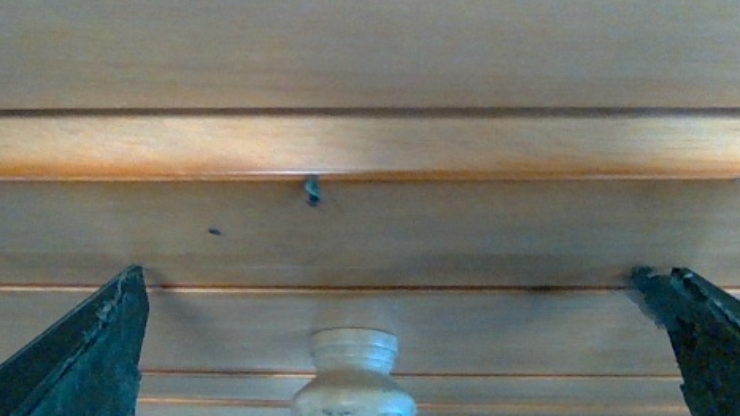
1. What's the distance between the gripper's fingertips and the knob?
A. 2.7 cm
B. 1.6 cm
A
